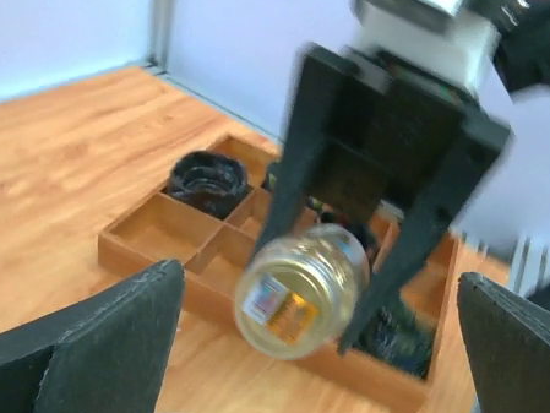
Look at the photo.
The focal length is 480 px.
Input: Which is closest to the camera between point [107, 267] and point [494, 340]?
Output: Point [494, 340]
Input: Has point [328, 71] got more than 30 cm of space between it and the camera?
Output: No
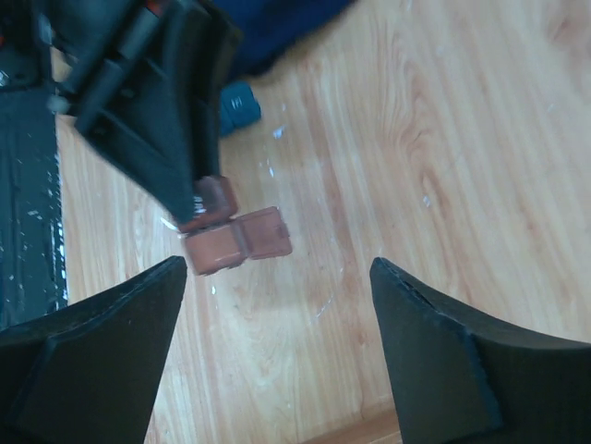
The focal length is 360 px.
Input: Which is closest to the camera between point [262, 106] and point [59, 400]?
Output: Point [59, 400]
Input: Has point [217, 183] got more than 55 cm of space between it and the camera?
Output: No
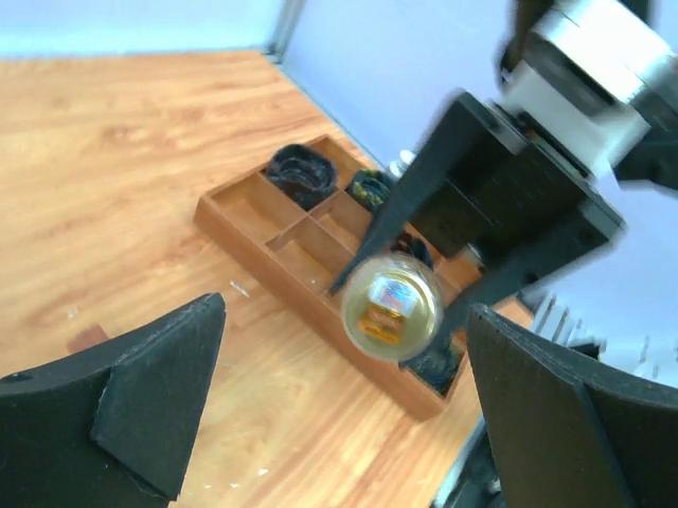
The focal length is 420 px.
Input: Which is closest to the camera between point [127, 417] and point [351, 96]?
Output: Point [127, 417]
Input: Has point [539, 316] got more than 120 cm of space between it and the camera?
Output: No
